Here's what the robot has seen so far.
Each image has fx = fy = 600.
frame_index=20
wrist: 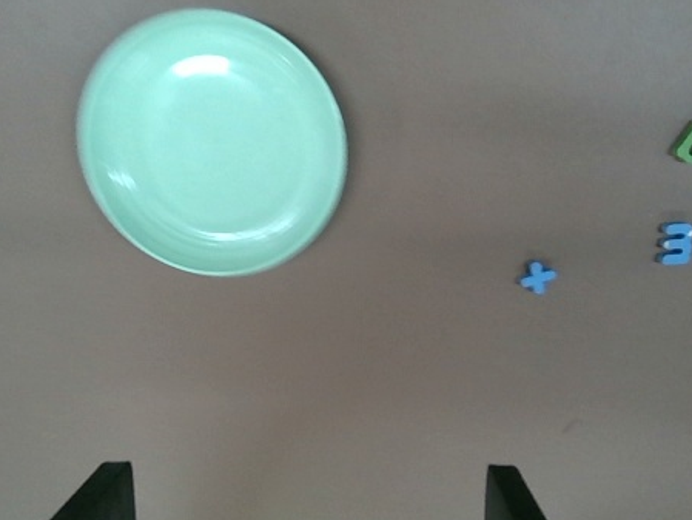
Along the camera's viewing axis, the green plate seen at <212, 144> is 0.474 meters out.
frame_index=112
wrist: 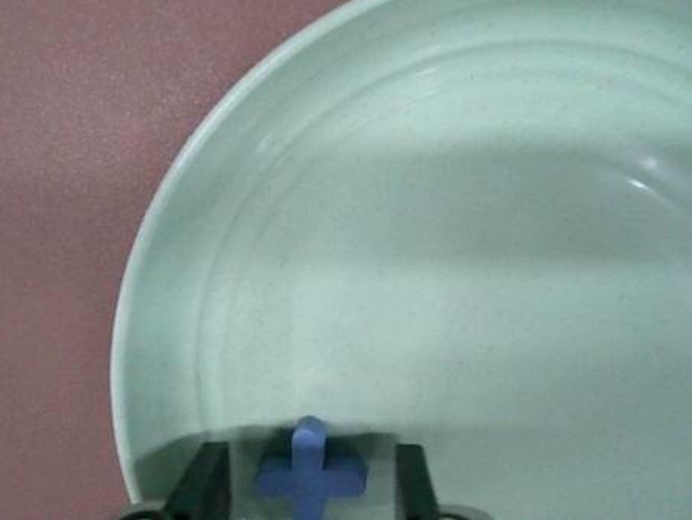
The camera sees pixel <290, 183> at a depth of 0.149 meters.
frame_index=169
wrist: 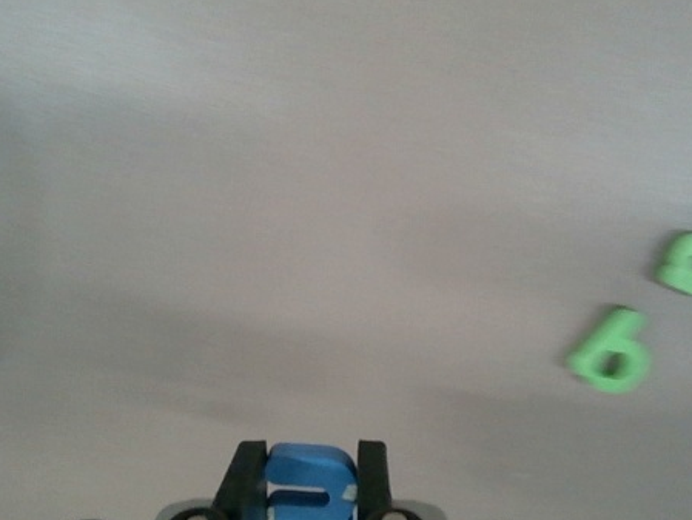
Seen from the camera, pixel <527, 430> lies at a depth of 0.251 meters.
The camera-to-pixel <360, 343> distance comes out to 0.249 meters.
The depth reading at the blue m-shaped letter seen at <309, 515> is 0.150 meters.
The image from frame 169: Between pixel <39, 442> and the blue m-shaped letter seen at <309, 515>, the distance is 0.177 meters.
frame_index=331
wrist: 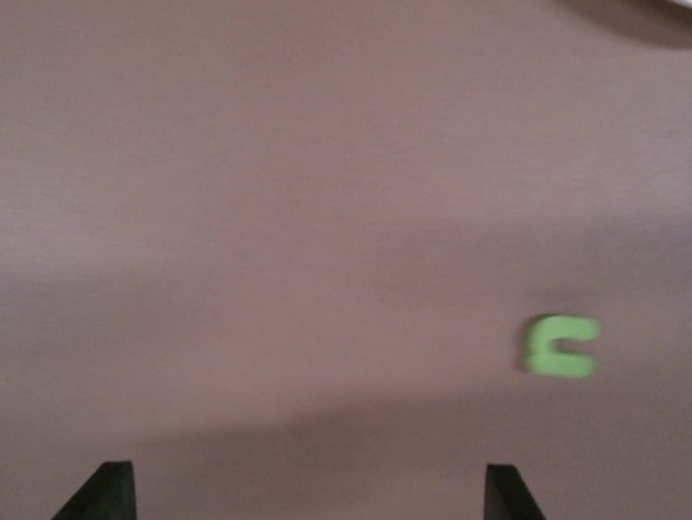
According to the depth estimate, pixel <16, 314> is 0.231 meters from the camera.
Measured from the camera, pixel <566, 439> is 0.238 meters away.
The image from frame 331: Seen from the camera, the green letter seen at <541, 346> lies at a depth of 0.229 meters.
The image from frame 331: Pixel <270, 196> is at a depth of 0.232 meters.
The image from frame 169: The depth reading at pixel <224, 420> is 0.260 meters.
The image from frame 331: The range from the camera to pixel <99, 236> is 0.231 meters.
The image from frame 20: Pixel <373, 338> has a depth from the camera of 0.542 meters.
